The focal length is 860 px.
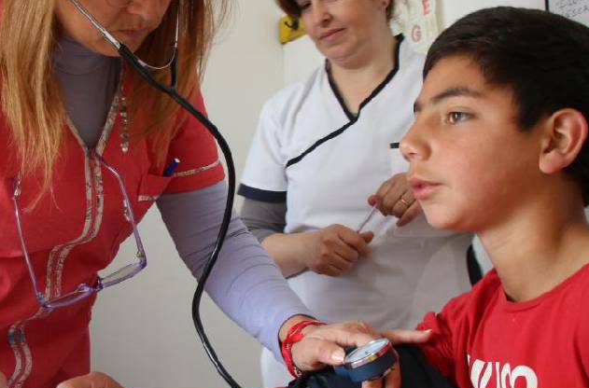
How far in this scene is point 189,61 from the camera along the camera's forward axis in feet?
3.58

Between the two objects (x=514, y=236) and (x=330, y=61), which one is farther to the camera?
(x=330, y=61)

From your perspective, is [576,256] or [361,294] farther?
[361,294]

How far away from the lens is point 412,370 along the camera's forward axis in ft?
2.91

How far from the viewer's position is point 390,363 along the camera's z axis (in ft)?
2.61

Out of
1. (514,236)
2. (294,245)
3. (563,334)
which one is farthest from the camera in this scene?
(294,245)

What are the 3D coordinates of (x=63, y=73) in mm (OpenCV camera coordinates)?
(-272, -143, 999)

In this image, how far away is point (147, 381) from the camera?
307 centimetres

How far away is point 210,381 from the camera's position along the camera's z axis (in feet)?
10.5

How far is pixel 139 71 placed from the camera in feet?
3.13

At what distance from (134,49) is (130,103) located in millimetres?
65

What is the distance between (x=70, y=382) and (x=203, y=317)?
2424 mm

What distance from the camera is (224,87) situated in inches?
131

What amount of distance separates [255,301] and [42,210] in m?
0.28

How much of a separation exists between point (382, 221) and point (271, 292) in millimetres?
596

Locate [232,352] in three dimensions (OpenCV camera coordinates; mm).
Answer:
(-234, 599, 3250)

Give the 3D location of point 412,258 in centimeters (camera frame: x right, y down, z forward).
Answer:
(22, 12, 161)

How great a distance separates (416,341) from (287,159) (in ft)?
2.83

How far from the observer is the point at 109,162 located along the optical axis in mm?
1002

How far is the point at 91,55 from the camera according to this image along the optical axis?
101 cm

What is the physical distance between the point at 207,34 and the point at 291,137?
2.16 ft

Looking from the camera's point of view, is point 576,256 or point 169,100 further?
point 169,100

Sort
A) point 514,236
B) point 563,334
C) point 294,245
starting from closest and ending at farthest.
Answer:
point 563,334 → point 514,236 → point 294,245
